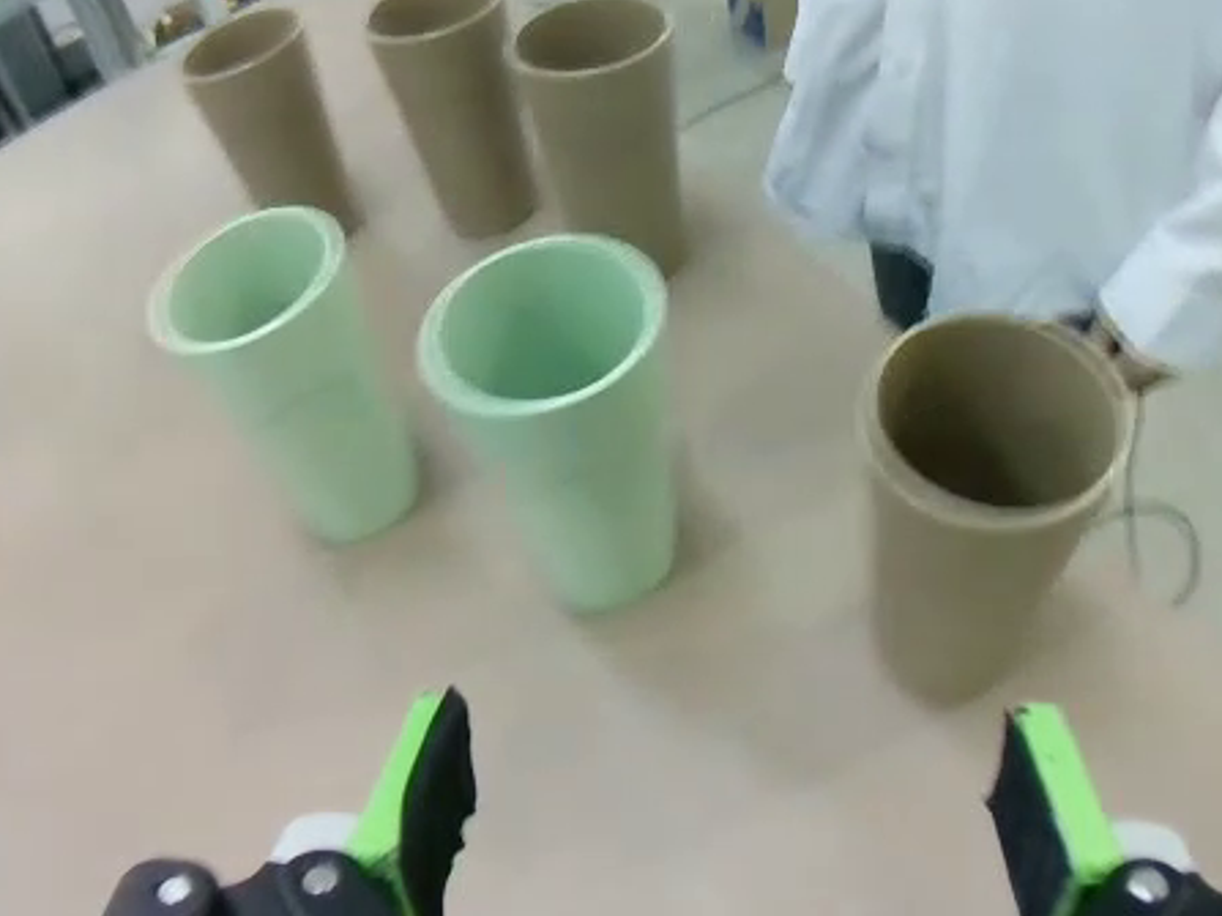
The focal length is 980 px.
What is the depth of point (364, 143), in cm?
74.5
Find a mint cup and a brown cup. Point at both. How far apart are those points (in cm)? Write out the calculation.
Mint cup: pixel (539, 345), depth ≈ 41.8 cm
Brown cup: pixel (296, 143), depth ≈ 59.6 cm
Difference across the image ≈ 23.7 cm
Depth difference = 59.6 - 41.8 = 17.8 cm
Straight-line distance = √(difference across the image² + depth difference²) = √(23.7² + 17.8²) = 29.6 cm
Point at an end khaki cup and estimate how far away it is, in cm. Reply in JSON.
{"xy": [996, 427], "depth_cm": 35.3}
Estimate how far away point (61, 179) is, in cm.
80.7
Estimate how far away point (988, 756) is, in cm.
38.7
